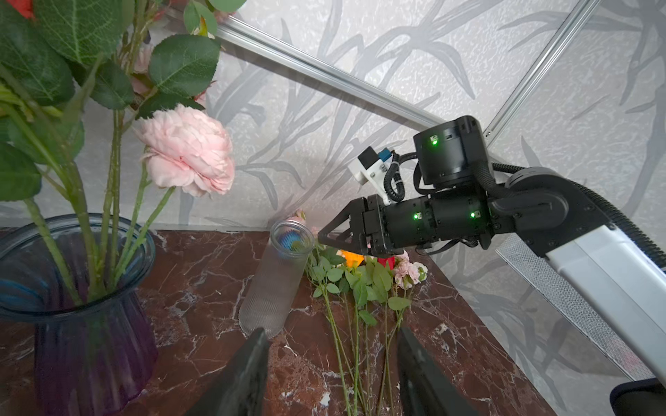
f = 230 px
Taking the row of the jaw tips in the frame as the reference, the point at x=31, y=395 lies below it.
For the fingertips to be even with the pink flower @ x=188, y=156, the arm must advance 11.5 centimeters.
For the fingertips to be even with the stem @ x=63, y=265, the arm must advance 10.4 centimeters.
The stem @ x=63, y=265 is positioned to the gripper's left.
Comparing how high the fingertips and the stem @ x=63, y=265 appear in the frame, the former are lower.
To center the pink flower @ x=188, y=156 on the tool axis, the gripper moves 10.7 centimeters to the left and 4.0 centimeters up.
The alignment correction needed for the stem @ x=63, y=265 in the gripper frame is 23.5 centimeters to the left and 4.7 centimeters down.
